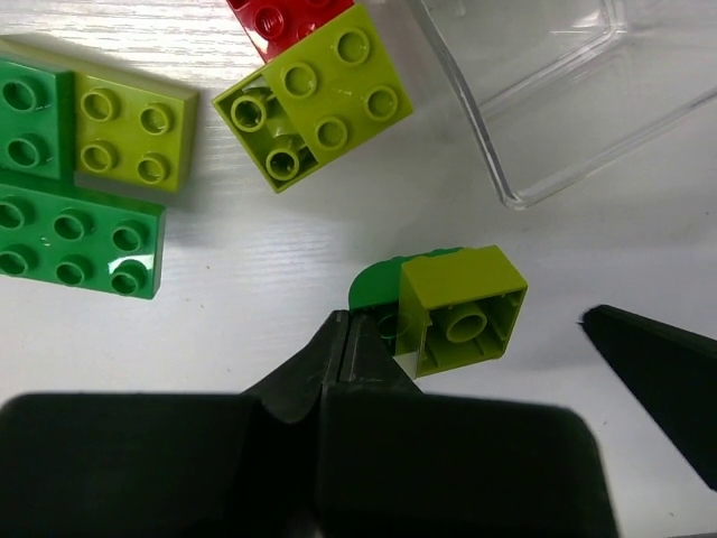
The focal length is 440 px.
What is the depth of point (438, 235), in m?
0.19
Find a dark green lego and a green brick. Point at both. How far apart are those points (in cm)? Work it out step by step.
Dark green lego: pixel (36, 90), depth ≈ 11.8 cm
Green brick: pixel (65, 234), depth ≈ 13.0 cm
Difference across the image ≈ 3.8 cm
Depth difference = 13.0 - 11.8 = 1.2 cm
Straight-line distance = sqrt(difference across the image^2 + depth difference^2) = sqrt(3.8^2 + 1.2^2) = 4.0 cm
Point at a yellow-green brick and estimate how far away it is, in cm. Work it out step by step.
Pixel: (136, 118)
Edges: (76, 165), (107, 65)
Span in the image = sqrt((107 - 76)^2 + (165 - 65)^2) = 105 px
Physical span ≈ 3.4 cm
Distance = focal length * physical span / span in the image = 440 * 3.4 / 105 = 14.2 cm
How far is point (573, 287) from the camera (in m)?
0.21
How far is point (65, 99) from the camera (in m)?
0.13
